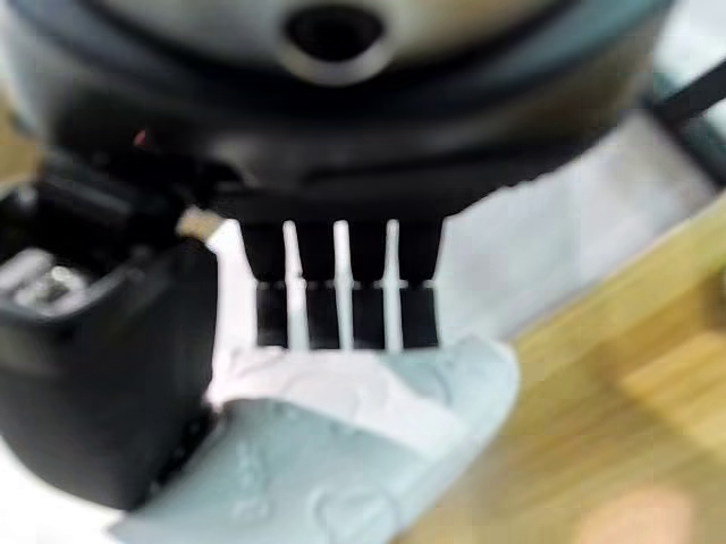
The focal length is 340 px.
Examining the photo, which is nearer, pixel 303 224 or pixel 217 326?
pixel 217 326

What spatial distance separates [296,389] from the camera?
0.091 m

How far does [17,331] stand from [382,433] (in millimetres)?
72

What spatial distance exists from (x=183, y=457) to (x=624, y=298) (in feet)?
1.085

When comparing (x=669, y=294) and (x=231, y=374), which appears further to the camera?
(x=669, y=294)

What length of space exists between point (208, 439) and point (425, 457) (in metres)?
0.055

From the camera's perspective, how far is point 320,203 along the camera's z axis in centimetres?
6.8

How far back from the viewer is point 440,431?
0.284ft

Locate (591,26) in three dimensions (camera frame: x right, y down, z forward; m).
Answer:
(0.025, -0.028, 0.036)

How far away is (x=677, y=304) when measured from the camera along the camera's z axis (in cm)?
27.0

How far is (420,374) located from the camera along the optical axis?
9.0 centimetres

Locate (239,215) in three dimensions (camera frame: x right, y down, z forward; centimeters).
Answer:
(-2.6, -1.4, 7.1)

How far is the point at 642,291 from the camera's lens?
278 millimetres

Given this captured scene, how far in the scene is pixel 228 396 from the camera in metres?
0.090

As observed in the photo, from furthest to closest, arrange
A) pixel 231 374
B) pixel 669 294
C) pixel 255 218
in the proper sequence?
1. pixel 669 294
2. pixel 231 374
3. pixel 255 218

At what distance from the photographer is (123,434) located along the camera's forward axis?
0.063 metres

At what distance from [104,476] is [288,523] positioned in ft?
0.128

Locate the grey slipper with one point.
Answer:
[340, 465]
